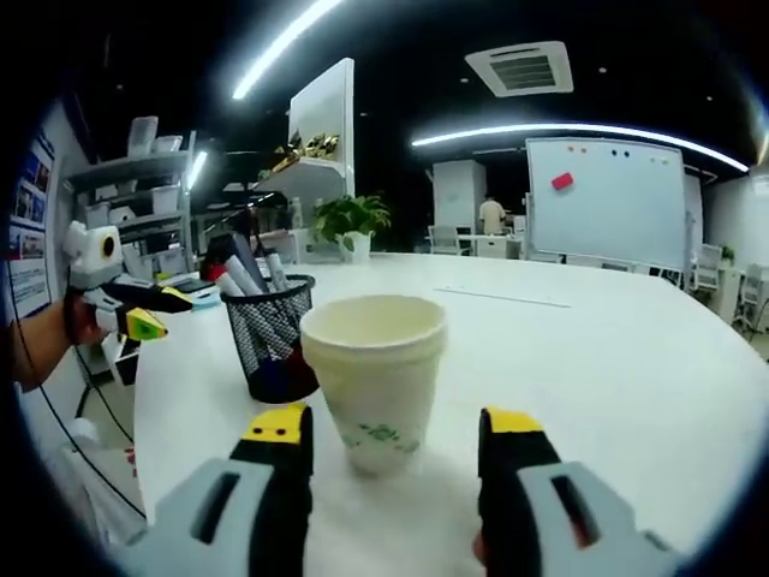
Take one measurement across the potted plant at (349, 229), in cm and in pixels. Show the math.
Physical size ≈ 32.4 cm
Edge pixels: (315, 229), (385, 229)
Apparent size = 385 − 315 = 70 px
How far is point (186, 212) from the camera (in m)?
1.536
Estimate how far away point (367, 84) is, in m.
2.446
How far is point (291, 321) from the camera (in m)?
0.186
